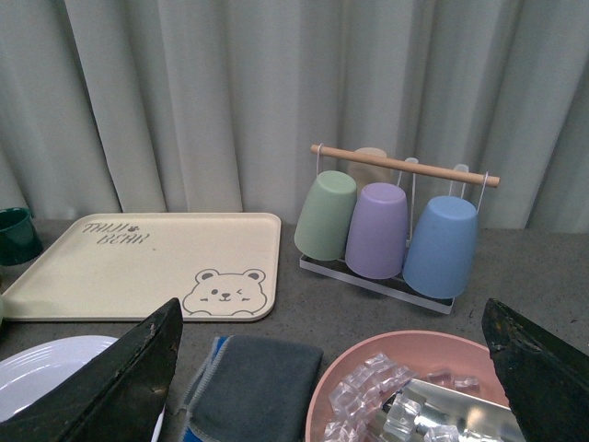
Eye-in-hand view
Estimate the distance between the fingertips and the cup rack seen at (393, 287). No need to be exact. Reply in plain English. The fingertips are 437 mm from the cup rack seen at (393, 287).
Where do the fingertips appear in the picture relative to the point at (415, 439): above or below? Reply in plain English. In the picture, the fingertips are above the point at (415, 439).
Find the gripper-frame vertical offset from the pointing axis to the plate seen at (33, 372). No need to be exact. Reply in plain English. Approximately 272 mm down.
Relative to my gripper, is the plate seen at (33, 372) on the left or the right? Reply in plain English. I'm going with left.
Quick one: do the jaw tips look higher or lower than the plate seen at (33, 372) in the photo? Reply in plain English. In the photo, the jaw tips appear higher than the plate seen at (33, 372).
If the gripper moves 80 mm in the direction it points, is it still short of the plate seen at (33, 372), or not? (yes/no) yes
